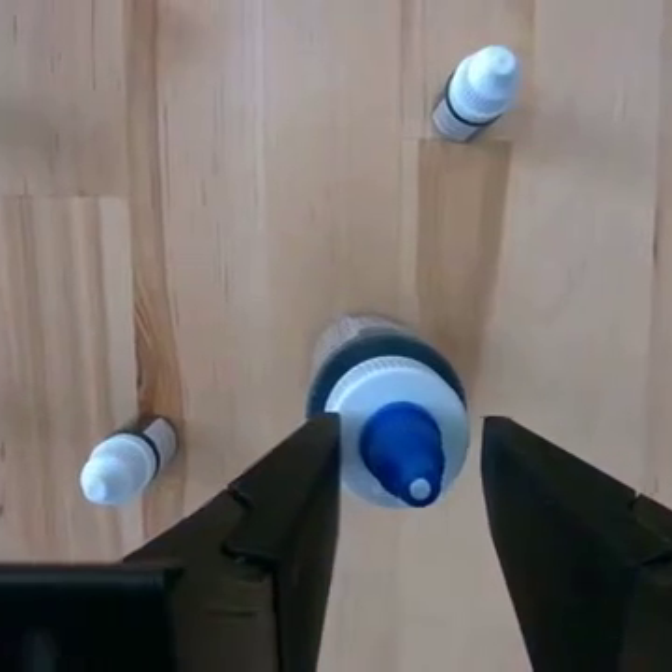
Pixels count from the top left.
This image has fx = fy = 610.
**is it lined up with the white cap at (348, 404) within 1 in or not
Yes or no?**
Yes.

